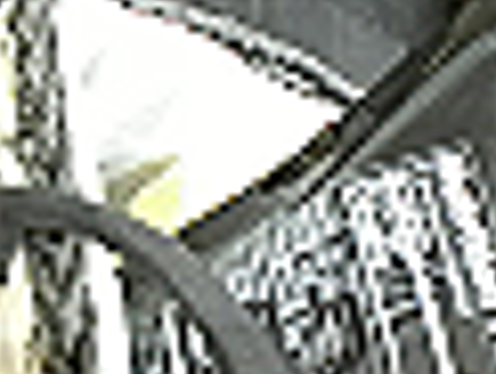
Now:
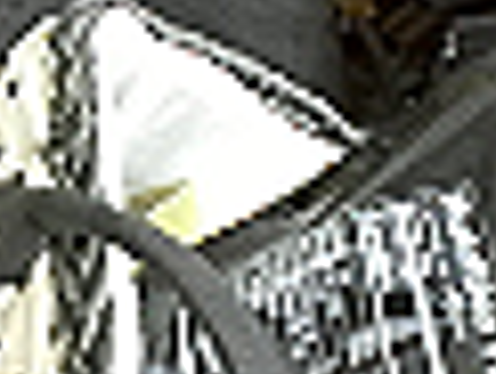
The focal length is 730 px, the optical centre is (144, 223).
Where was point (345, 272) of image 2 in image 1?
[337, 249]
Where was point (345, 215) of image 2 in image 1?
[335, 188]
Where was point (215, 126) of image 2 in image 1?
[200, 94]
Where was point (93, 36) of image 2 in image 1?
[52, 14]
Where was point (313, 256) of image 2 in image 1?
[305, 233]
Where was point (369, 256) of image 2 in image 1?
[361, 231]
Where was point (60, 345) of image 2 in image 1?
[42, 346]
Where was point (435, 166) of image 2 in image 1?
[429, 128]
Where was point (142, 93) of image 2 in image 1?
[113, 69]
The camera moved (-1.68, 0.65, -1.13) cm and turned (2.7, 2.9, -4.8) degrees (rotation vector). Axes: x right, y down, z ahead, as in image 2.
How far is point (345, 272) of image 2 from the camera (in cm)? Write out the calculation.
In image 1: (337, 249)
Lens distortion: small
Without the rotation = (337, 249) rotated by (-2.7, -2.9, 4.8) degrees = (294, 297)
Shift in x = 294 - 345 = -51 px
Pixels from centre = 294 - 144 = 150 px
Depth = (focal length · move right - pixels from centre · move ahead) / shift = (730 · (-1.68) - 150 · (-1.13)) / (-51) = (-1226.4 - (-169.5)) / (-51) = -1056.9 / (-51) = 20.7 cm
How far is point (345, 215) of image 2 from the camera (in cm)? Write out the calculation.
In image 1: (335, 188)
Lens distortion: small
Without the rotation = (335, 188) rotated by (-2.7, -2.9, 4.8) degrees = (297, 237)
Shift in x = 297 - 345 = -48 px
Pixels from centre = 297 - 144 = 153 px
Depth = (focal length · move right - pixels from centre · move ahead) / shift = (730 · (-1.68) - 153 · (-1.13)) / (-48) = (-1226.4 - (-172.89)) / (-48) = -1053.51 / (-48) = 21.9 cm
